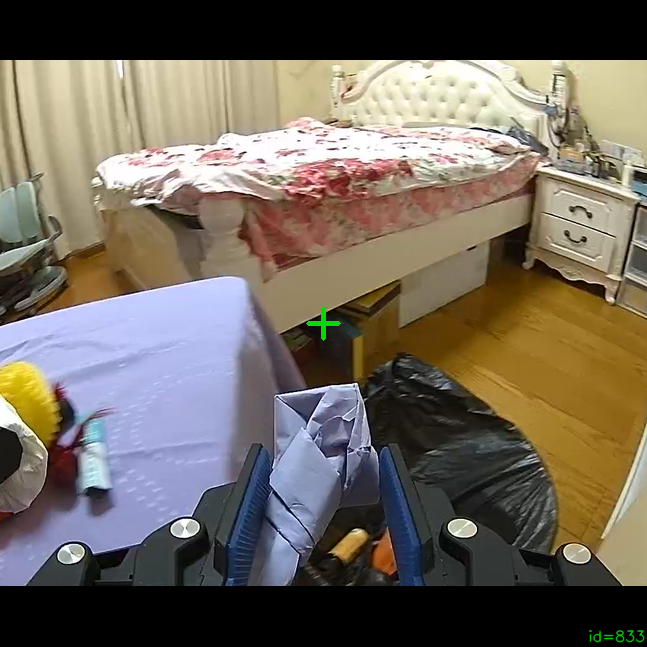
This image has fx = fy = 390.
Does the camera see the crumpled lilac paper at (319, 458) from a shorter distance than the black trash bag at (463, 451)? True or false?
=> true
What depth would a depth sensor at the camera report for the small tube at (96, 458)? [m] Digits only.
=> 0.20
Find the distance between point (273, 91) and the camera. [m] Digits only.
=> 3.00
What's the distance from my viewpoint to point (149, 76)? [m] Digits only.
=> 2.27
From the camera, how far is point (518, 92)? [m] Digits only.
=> 1.73
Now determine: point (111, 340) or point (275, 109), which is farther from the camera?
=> point (275, 109)
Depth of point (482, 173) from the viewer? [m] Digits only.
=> 1.25
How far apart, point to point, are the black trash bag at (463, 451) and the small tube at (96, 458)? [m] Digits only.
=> 0.36
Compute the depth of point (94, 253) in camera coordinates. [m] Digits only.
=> 2.58
